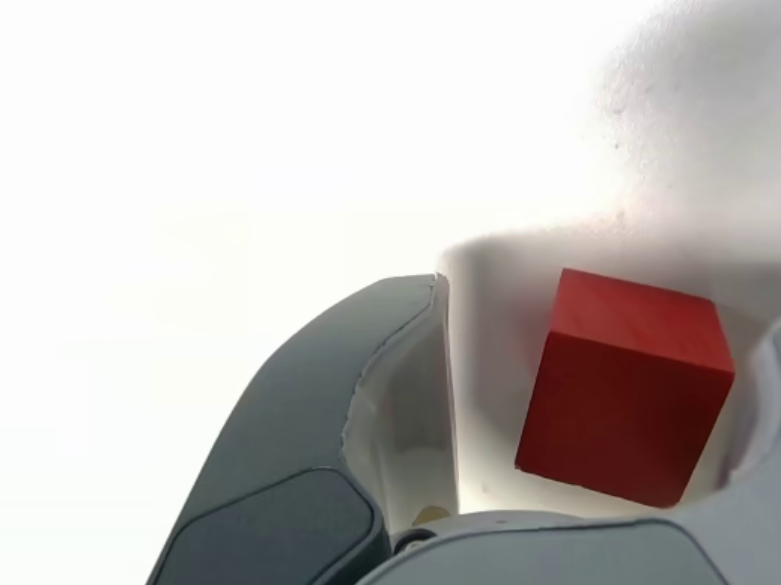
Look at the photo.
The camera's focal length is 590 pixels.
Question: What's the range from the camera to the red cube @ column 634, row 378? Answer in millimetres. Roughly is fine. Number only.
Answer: 125

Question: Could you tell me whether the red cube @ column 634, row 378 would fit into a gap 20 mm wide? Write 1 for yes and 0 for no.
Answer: 0

